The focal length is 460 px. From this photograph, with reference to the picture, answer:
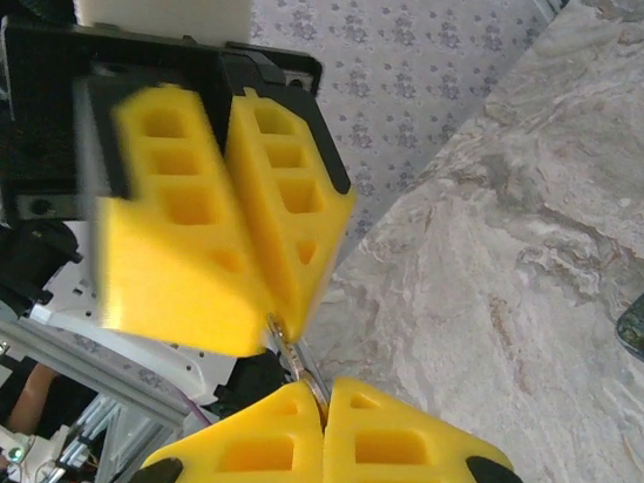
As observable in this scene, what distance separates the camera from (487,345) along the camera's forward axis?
45.2 centimetres

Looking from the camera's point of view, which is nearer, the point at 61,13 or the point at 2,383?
the point at 61,13

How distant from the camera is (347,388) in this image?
0.087m

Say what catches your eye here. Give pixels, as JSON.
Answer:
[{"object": "slim silver metal key", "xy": [293, 356]}]

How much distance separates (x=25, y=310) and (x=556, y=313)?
0.477 metres

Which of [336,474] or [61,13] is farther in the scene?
[61,13]

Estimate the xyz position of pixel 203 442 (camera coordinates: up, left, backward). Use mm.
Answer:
(-30, 18, -69)

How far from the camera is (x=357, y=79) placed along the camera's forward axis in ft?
2.521

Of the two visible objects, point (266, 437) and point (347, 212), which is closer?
point (266, 437)

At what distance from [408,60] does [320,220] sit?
75.9cm

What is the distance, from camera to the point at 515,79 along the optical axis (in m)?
0.722

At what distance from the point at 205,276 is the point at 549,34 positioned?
828 mm

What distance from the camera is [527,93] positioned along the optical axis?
67.6cm

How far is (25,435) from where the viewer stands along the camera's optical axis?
1.200 meters

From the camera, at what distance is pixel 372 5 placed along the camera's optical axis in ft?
2.428

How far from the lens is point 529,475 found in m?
0.349

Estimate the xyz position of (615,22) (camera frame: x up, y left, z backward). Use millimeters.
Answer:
(301, -403, -621)

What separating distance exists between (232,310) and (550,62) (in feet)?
2.443
